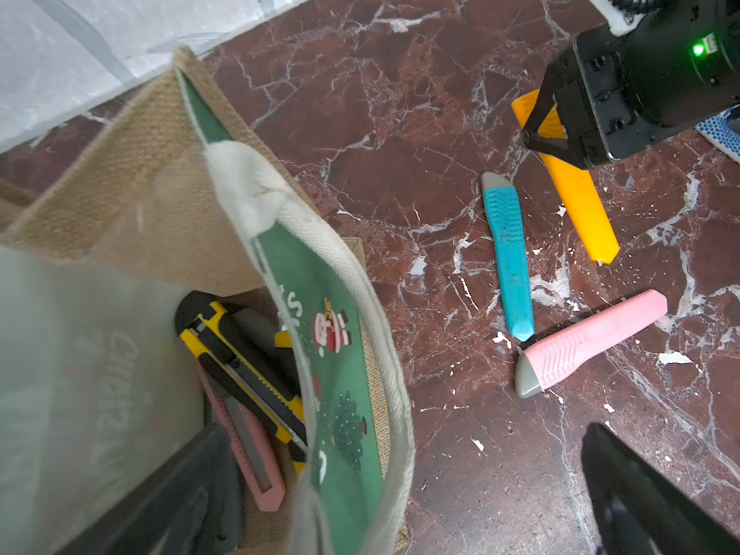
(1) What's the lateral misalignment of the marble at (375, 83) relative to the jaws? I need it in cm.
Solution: Left: 4.0 cm
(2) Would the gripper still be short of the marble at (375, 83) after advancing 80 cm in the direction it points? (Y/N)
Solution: N
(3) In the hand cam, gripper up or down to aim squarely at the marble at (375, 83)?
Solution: Up
